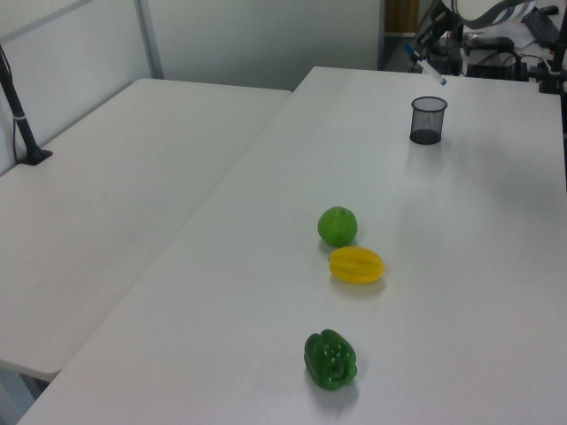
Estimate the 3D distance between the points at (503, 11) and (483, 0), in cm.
4.3
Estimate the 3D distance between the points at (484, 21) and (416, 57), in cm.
29.9
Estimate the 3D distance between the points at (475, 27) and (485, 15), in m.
0.040
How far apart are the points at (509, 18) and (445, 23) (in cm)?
17.3
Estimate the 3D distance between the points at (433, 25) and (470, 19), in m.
0.196
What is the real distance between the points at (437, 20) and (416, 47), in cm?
8.8
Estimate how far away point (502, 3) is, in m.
1.001
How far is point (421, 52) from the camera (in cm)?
129.5
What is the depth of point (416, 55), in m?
1.333
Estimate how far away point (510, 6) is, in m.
0.995
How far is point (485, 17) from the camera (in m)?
1.034
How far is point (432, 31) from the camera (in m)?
1.251
